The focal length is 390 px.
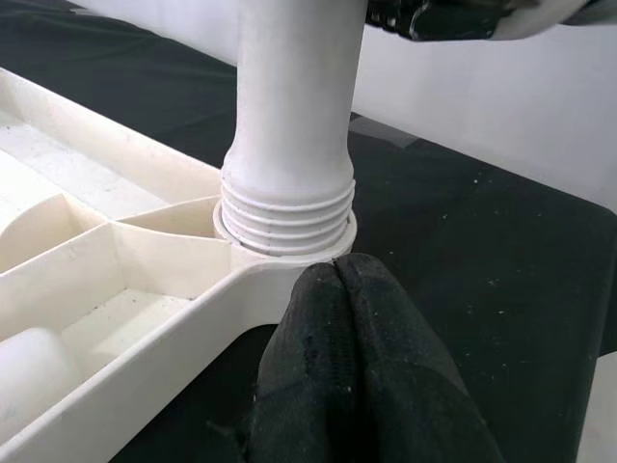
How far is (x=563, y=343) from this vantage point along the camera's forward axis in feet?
0.638

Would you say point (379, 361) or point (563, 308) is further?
point (563, 308)

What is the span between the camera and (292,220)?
0.148 meters

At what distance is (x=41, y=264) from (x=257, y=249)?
81 mm

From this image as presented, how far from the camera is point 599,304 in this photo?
0.720 ft

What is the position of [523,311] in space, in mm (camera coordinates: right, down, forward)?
(113, 43, 209)

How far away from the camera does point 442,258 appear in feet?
0.765

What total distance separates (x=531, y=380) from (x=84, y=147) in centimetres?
31.0

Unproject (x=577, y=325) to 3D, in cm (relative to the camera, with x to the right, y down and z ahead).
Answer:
(14.0, 5.0, 20.5)

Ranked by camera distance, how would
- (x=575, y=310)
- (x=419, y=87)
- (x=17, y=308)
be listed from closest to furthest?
(x=17, y=308)
(x=575, y=310)
(x=419, y=87)

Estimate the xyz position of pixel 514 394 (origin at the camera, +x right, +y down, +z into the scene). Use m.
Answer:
(0.088, 0.071, 0.170)

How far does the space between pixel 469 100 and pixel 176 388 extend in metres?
0.339

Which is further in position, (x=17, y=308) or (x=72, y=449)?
(x=17, y=308)

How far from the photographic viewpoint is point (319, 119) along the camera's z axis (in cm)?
13.5

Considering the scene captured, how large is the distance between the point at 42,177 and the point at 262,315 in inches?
5.47

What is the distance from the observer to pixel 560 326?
0.666 feet

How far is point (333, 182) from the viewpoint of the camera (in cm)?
15.1

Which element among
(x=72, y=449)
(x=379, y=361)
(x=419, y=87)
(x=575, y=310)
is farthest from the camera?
(x=419, y=87)

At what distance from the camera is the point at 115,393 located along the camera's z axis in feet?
0.357

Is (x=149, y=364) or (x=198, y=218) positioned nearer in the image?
(x=149, y=364)

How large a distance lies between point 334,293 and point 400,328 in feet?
0.047

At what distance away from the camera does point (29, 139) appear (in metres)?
0.299

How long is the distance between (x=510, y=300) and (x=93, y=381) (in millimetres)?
200
